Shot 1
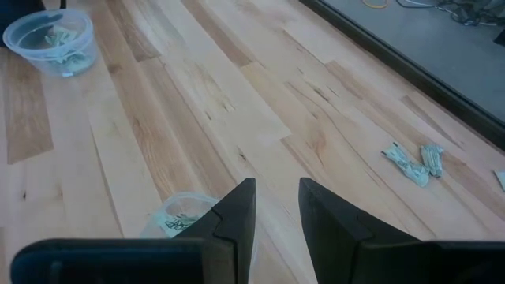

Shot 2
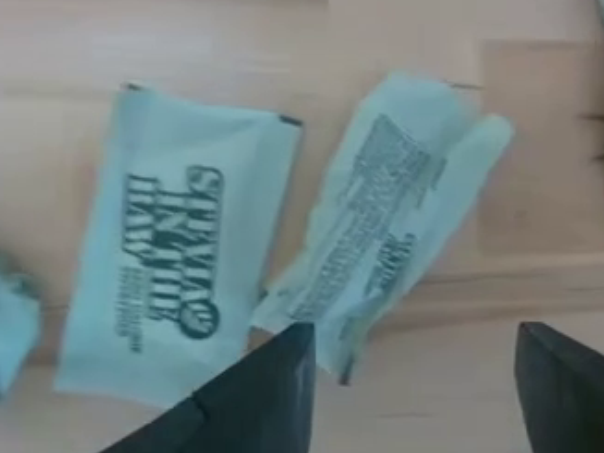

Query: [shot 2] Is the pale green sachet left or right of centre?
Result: right
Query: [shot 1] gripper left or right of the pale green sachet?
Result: left
